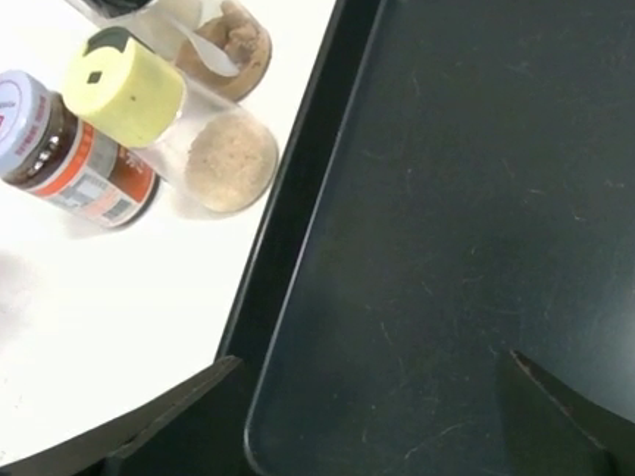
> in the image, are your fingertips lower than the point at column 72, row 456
No.
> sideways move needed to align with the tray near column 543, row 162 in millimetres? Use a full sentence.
Laterally, the tray lies away from the gripper tips by 80 millimeters to the right.
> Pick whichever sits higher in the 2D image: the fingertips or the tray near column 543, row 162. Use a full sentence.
In the 2D image, the tray near column 543, row 162 appears higher than the fingertips.
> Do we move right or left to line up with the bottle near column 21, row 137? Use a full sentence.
To grasp the bottle near column 21, row 137, the jaws have to slide left.
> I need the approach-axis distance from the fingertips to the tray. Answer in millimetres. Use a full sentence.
Measured along the approach axis, the fingertips are short of the tray by 148 millimeters.
